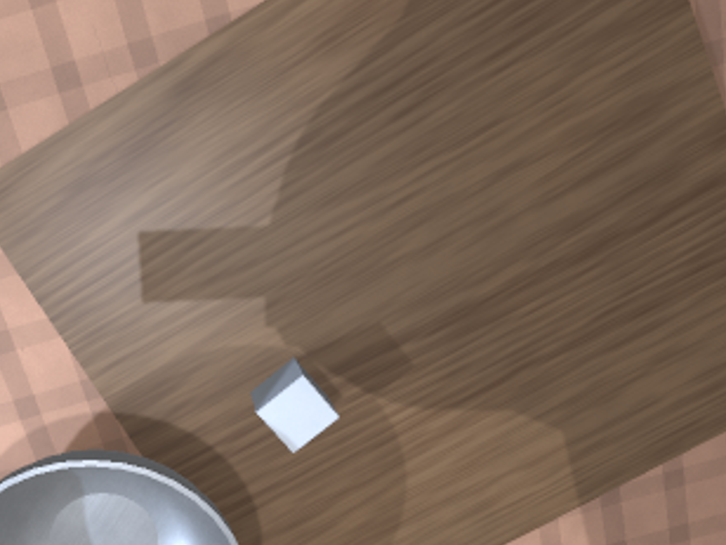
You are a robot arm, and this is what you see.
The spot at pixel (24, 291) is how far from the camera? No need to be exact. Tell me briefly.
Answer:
The depth is 344 mm.
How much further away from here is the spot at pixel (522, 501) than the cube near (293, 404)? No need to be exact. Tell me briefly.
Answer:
The spot at pixel (522, 501) is farther by 76 mm.
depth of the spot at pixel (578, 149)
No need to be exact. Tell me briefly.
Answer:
Estimated at 400 mm.
